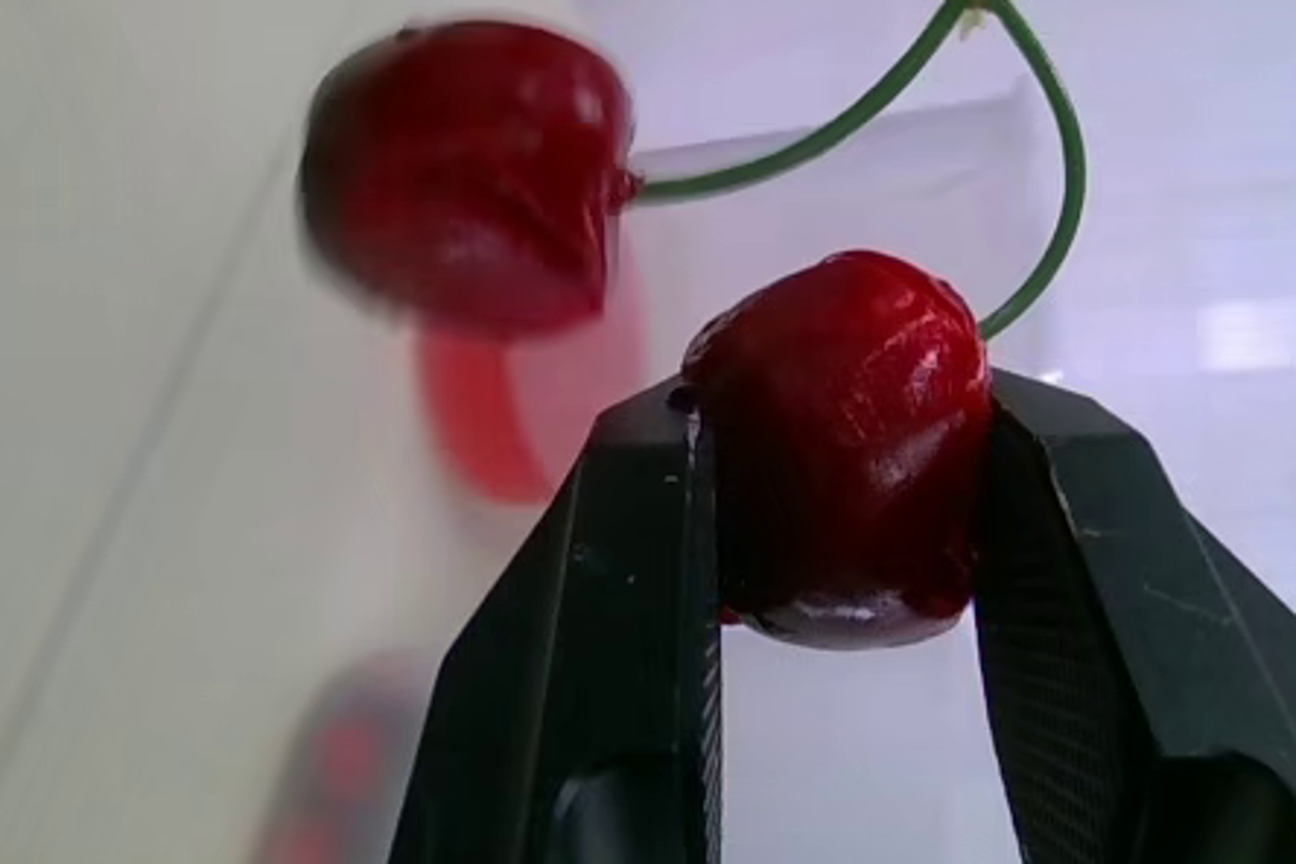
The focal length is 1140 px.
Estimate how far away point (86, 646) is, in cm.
30.8
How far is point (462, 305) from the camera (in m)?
0.11
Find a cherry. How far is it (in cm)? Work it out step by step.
Position in the image: (842, 383)
Edge pixels: (817, 263), (882, 643)
Size in the image = √((882 − 817)² + (643 − 263)²) = 386 px
Physical size ≈ 3.1 cm
Depth = focal length × physical size / size in the image = 1140 × 3.1 / 386 = 9.2 cm
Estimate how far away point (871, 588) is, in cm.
8.7
